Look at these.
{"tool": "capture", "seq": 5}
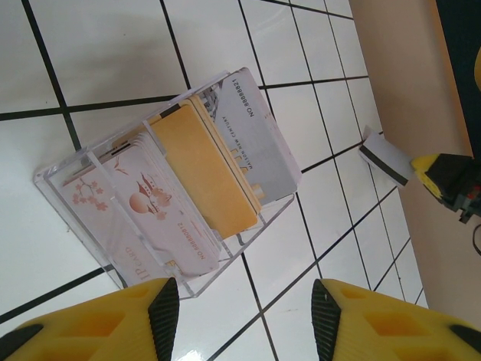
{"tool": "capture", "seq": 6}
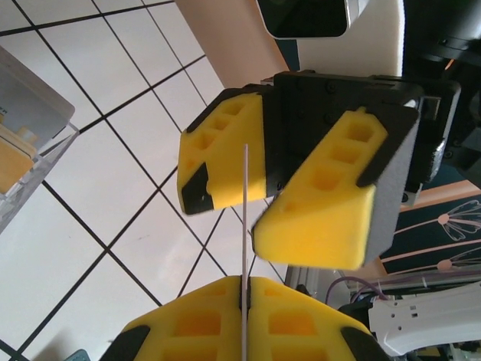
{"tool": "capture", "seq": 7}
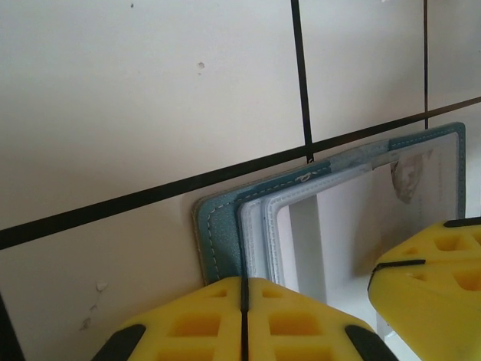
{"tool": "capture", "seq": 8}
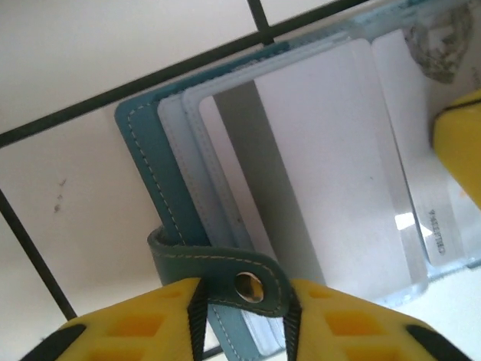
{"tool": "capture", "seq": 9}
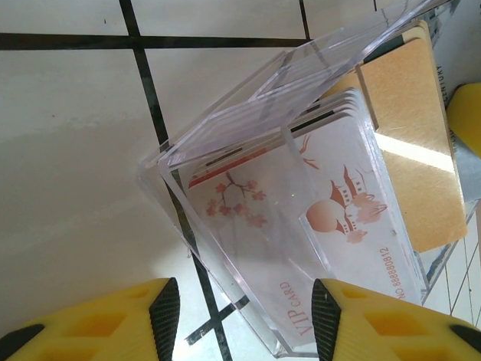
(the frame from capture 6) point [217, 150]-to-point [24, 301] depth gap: 91 millimetres
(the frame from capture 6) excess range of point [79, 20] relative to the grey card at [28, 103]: 146 millimetres
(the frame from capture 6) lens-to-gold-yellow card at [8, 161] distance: 185 millimetres
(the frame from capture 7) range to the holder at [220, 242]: 90 millimetres
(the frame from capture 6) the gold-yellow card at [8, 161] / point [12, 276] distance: 91 millimetres
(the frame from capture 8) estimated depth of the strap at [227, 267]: 81 millimetres
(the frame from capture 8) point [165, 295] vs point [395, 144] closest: point [165, 295]
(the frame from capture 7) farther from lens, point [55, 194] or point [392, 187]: point [392, 187]
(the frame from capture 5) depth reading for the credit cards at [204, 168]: 181 millimetres
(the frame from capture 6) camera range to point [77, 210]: 273 millimetres
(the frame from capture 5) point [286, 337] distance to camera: 289 millimetres
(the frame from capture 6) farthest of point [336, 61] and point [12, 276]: point [12, 276]
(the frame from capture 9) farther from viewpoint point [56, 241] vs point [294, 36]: point [294, 36]
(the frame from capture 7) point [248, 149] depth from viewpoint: 97 millimetres
